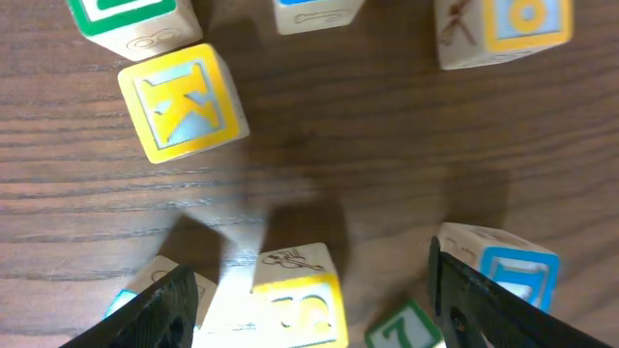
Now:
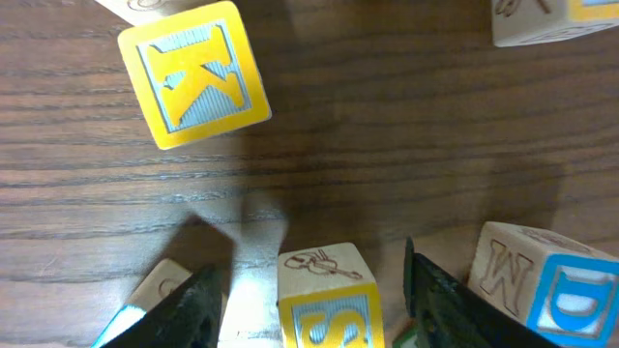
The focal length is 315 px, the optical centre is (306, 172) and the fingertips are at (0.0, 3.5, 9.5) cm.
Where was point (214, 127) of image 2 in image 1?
[196, 144]
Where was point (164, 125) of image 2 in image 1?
[155, 143]
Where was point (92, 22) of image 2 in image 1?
[98, 59]
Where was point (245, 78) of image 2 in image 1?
[220, 104]
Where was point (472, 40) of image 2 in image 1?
[421, 64]
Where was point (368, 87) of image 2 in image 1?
[331, 107]
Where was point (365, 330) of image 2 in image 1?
[328, 315]
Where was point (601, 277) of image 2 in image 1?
[534, 267]
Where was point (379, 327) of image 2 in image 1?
[341, 313]
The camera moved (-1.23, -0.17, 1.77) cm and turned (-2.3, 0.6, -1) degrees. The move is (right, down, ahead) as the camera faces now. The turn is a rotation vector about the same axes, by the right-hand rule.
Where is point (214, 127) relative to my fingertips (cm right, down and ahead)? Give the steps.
Same point in image 1: (196, 144)
Lens distortion: small
Corrected for the turn = (196, 144) rotated by (2.3, -0.6, 1) degrees = (192, 129)
Disparity in x = 192 − 214 = -22 px
Pixels from centre = 192 − 306 = -114 px
Depth = (focal length × move right − pixels from centre × move ahead) / disparity = (315 × (-1.23) − (-114) × 1.77) / (-22) = (-387.45 − (-201.78)) / (-22) = -185.67 / (-22) = 8.4 cm
Right of the camera = (x − centre x) × depth / focal length = (214 − 306) × 8.4 / 315 = -2.5 cm
Down from the camera = (y − centre y) × depth / focal length = (127 − 172) × 8.4 / 315 = -1.2 cm
Offset = (right, down, depth) − fingertips = (-2.5, -1.2, 8.4) − (0.0, 3.5, 9.5) = (-2.5, -4.7, -1.1) cm
Between the fingers? no
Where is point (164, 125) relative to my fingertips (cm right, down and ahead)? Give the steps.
Same point in image 1: (155, 143)
Lens distortion: small, but there's too little parallax to triangulate reliably
Depth by eye ≈ 8.0 cm
Right of the camera = (x − centre x) × depth / focal length = (164 − 306) × 8.0 / 315 = -3.6 cm
Down from the camera = (y − centre y) × depth / focal length = (125 − 172) × 8.0 / 315 = -1.2 cm
Offset = (right, down, depth) − fingertips = (-3.6, -1.2, 8.0) − (0.0, 3.5, 9.5) = (-3.6, -4.7, -1.5) cm
Between the fingers? no
